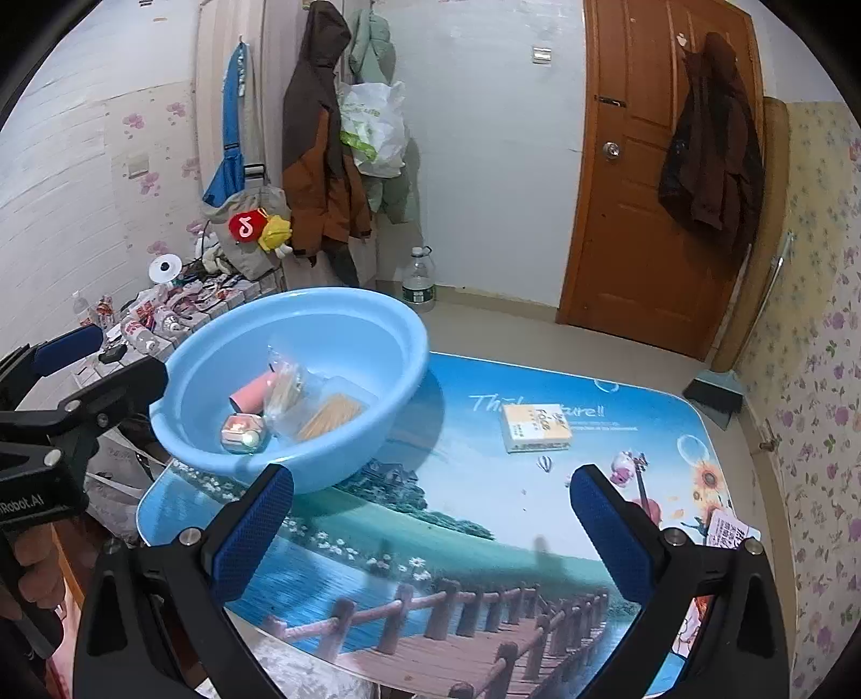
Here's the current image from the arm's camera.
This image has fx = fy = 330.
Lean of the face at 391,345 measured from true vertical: 25°
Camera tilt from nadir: 57°
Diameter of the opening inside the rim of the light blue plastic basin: 0.244 m
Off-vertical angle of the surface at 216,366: 19°
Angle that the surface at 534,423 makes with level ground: 1°
